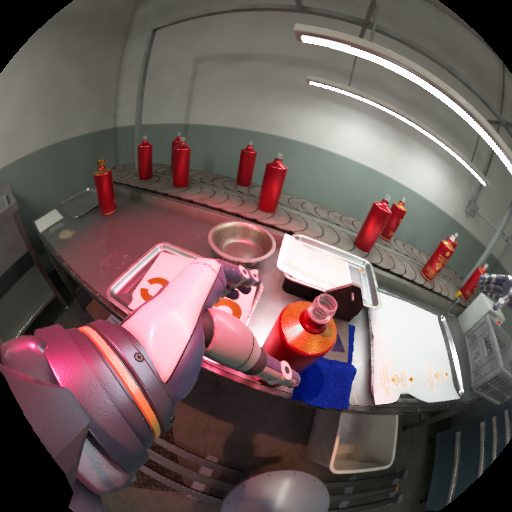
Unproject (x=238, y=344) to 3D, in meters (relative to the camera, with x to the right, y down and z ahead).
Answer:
(-0.009, 0.048, 0.095)

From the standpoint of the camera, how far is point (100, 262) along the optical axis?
44.4cm

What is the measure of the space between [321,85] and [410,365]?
1.129 meters

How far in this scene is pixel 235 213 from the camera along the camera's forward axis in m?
0.696

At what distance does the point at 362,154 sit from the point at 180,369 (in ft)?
4.145

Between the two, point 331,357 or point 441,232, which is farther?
point 441,232

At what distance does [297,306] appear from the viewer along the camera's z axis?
233 millimetres

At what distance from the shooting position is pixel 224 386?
88.1 cm

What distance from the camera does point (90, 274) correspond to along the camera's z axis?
40.1cm

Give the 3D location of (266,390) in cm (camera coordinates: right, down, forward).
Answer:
(2.0, 25.9, 30.1)

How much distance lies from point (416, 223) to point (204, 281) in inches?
58.14

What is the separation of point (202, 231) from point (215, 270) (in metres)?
0.564

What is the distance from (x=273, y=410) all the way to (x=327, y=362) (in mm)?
779

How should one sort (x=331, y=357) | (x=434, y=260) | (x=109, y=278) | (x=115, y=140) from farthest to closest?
(x=115, y=140)
(x=434, y=260)
(x=109, y=278)
(x=331, y=357)

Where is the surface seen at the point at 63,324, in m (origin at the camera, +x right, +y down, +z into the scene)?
(-1.408, 0.501, 0.801)

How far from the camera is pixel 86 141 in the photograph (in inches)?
39.48

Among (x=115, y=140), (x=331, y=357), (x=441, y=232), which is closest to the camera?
(x=331, y=357)

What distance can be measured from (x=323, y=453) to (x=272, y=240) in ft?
3.154

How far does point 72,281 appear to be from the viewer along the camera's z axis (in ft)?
3.558

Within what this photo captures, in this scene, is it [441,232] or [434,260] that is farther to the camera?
[441,232]

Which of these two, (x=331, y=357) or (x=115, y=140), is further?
(x=115, y=140)

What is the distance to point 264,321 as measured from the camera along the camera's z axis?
0.428 m

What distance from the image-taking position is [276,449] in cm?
62.0
